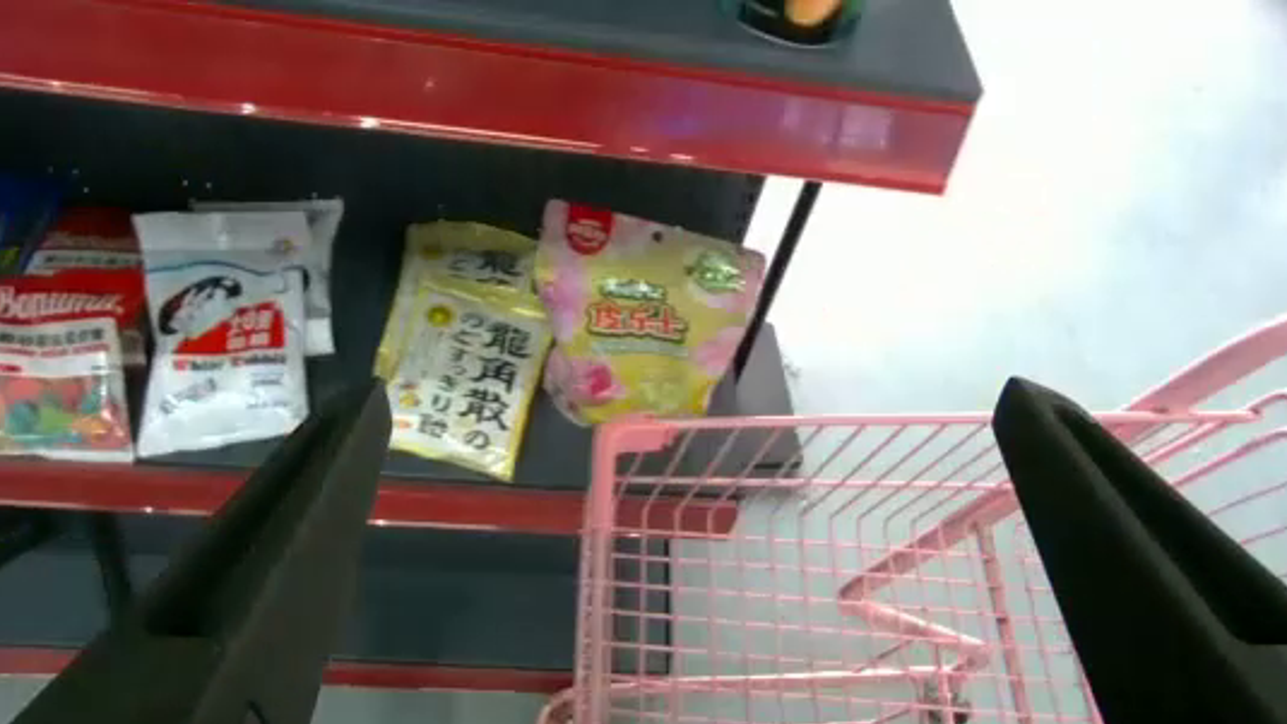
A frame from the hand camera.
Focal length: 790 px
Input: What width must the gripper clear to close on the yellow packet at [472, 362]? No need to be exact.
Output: 12 centimetres
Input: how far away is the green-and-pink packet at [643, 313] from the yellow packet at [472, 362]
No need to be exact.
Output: 18 centimetres
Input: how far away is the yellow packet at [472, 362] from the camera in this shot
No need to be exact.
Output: 72 centimetres
